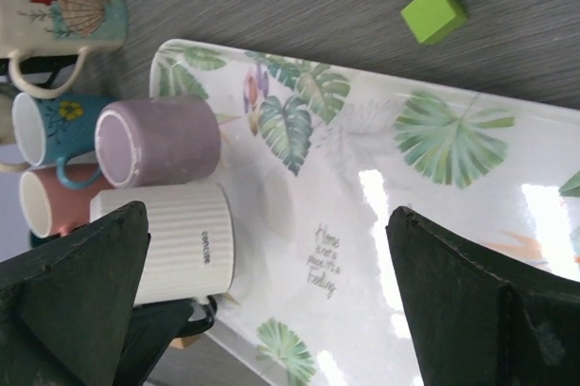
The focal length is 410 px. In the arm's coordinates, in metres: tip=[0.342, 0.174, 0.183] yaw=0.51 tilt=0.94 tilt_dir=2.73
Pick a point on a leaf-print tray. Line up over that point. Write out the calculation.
Leaf-print tray: at (549, 180)
Spot straight below the gripper: (427, 158)
Offset right in the picture: about 0.071 m
Offset up in the picture: about -0.005 m
Picture right, in the arm's axes = (cos(yaw), sin(yaw)) = (cos(0.51), sin(0.51)) = (0.873, 0.488)
Picture up, in the arm's axes = (-sin(yaw), cos(yaw)) = (-0.488, 0.873)
Move = offset right * picture right + offset up * picture up = 0.071 * (0.873, 0.488) + (-0.005) * (-0.488, 0.873) = (0.064, 0.030) m
New position = tip + move = (0.342, 0.174) + (0.064, 0.030) = (0.406, 0.204) m
Length of the move = sqrt(0.064^2 + 0.030^2) = 0.071 m
Lined up before moving (within 0.02 m)? 0.071 >= 0.02, so no
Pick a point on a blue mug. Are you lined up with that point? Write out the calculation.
Blue mug: at (53, 121)
Spot straight below the gripper: (427, 158)
Offset right in the picture: about -0.367 m
Offset up in the picture: about 0.014 m
Picture right, in the arm's axes = (cos(yaw), sin(yaw)) = (cos(0.51), sin(0.51)) = (0.873, 0.488)
Picture up, in the arm's axes = (-sin(yaw), cos(yaw)) = (-0.488, 0.873)
Move = offset right * picture right + offset up * picture up = -0.367 * (0.873, 0.488) + 0.014 * (-0.488, 0.873) = (-0.327, -0.167) m
New position = tip + move = (0.342, 0.174) + (-0.327, -0.167) = (0.015, 0.007) m
Length of the move = sqrt((-0.327)^2 + (-0.167)^2) = 0.367 m
Lined up (within 0.02 m)? 0.367 >= 0.02, so no
